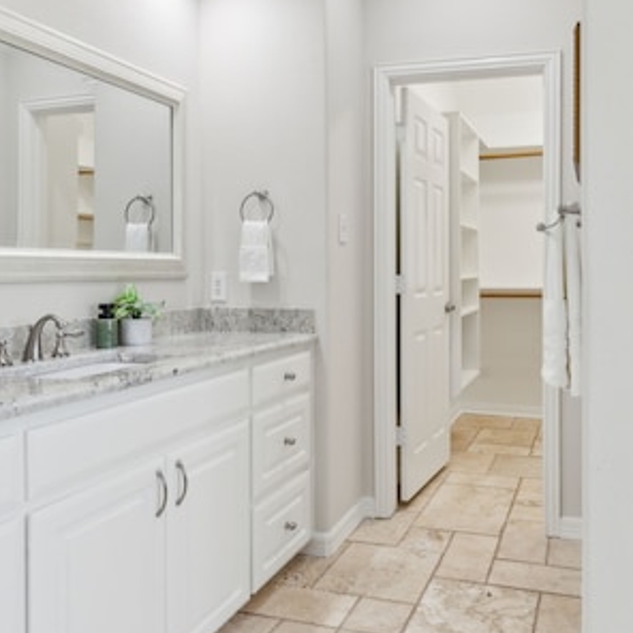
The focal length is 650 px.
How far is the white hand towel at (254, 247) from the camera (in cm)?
266.8
